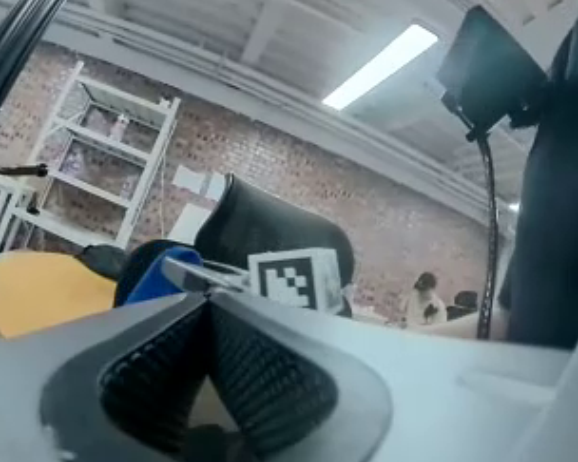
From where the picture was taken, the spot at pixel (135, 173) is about 255cm away.
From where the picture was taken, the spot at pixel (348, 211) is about 359cm away.
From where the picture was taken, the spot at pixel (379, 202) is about 377cm away.
